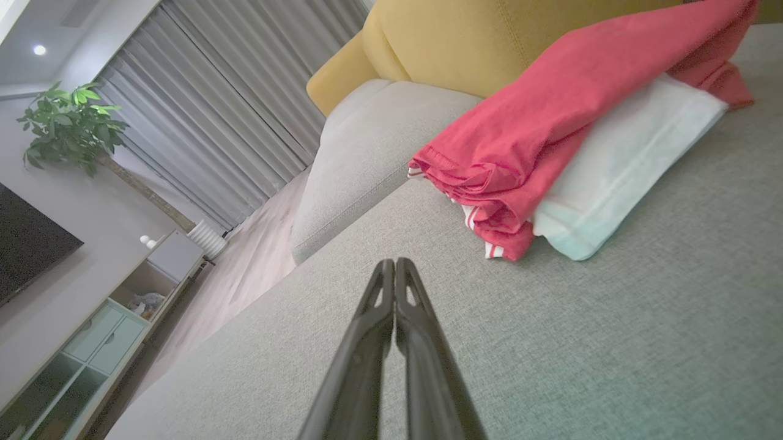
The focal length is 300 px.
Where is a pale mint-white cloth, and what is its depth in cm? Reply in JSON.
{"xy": [611, 177], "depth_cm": 17.5}
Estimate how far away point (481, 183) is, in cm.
19.9
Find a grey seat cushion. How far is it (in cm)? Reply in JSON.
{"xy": [269, 346], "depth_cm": 31.0}
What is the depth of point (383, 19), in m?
1.203
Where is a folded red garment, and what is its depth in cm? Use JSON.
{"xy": [550, 116], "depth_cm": 18.8}
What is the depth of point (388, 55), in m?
1.494
